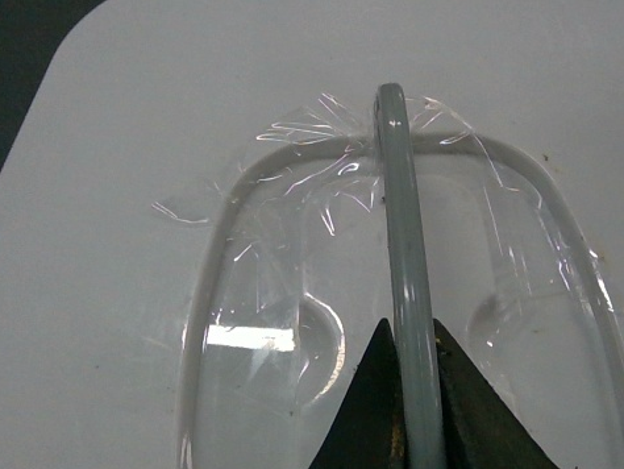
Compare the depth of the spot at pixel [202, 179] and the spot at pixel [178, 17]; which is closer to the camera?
The spot at pixel [202, 179].
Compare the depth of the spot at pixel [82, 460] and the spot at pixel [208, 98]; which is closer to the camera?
The spot at pixel [82, 460].
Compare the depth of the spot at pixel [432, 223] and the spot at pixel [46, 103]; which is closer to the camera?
The spot at pixel [432, 223].
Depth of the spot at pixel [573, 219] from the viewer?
Roughly 0.130 m.
